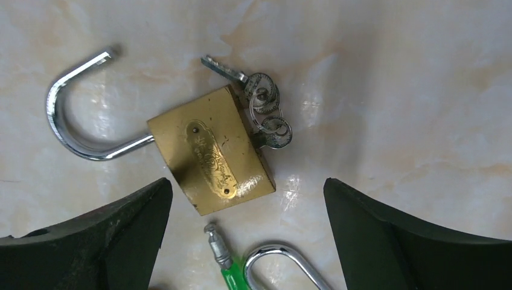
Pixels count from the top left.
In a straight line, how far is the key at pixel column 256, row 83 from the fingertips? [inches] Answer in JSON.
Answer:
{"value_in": 2.2}
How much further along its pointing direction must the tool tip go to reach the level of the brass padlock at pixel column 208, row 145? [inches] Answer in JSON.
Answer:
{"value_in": 0.5}
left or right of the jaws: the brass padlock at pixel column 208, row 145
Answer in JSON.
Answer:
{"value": "left"}
